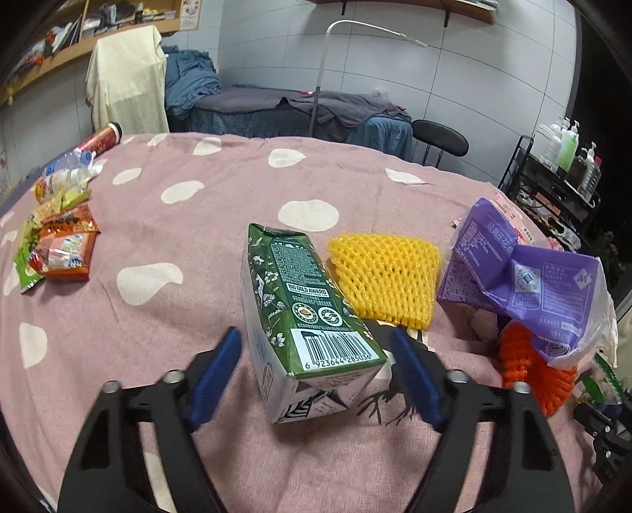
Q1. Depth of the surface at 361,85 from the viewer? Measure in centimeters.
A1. It's roughly 119.5 cm from the lens.

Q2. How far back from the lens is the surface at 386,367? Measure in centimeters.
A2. Depth: 12.2 cm.

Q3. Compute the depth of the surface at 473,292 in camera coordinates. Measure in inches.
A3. Roughly 6.0 in from the viewpoint.

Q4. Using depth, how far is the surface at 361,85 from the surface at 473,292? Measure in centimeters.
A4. ~155.6 cm

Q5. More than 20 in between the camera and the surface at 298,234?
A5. No.

